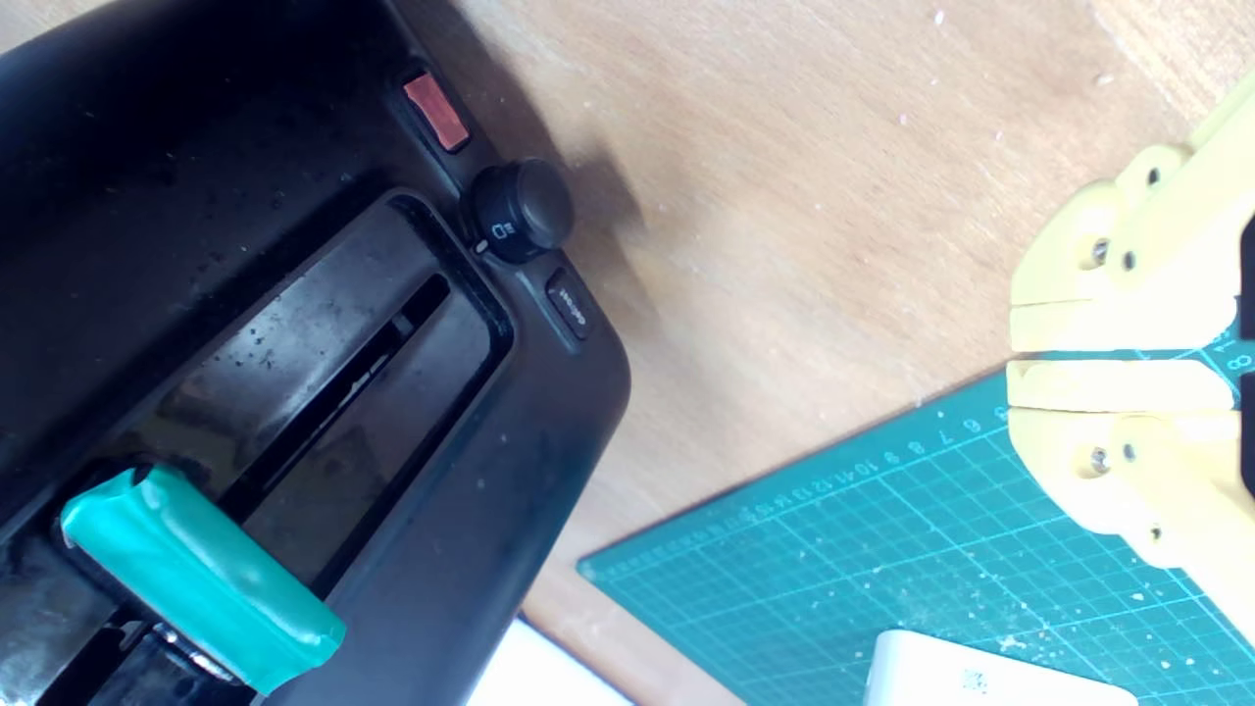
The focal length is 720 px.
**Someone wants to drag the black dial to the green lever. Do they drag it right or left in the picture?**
left

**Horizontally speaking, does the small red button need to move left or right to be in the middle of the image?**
right

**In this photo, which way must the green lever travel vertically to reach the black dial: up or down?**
up

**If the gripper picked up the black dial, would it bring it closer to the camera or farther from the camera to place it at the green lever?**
closer

